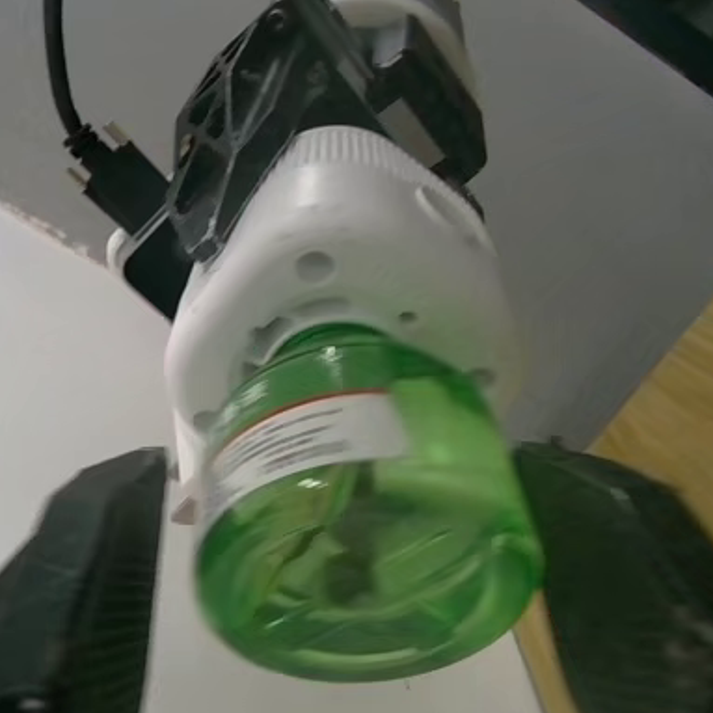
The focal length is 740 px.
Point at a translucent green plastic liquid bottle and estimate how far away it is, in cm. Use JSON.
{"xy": [371, 550], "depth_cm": 9.2}
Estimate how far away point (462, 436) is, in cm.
9.2
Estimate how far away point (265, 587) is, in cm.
9.6
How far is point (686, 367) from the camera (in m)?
0.485
